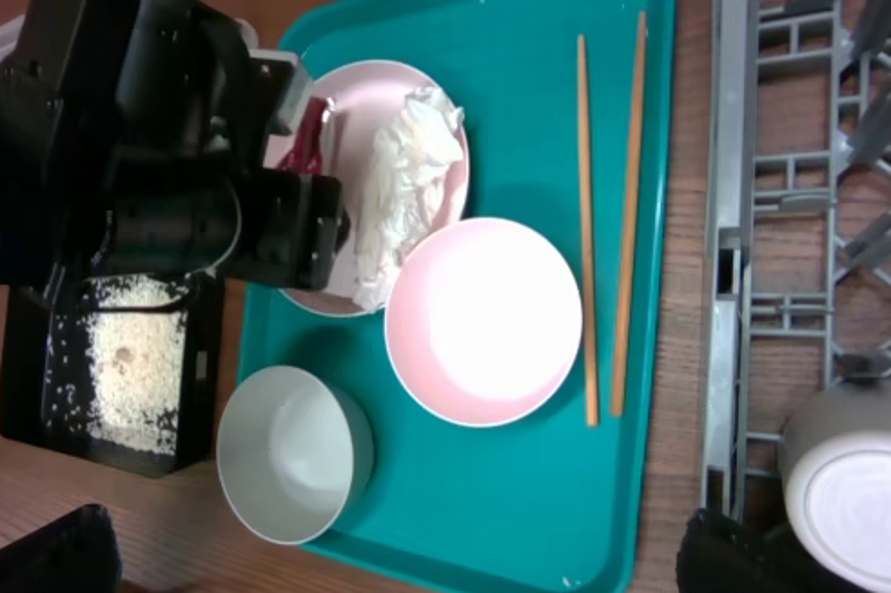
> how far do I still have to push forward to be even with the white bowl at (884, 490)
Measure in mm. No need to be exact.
About 83 millimeters
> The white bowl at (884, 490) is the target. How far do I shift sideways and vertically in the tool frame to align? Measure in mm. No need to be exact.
Right: 163 millimeters, then down: 60 millimeters
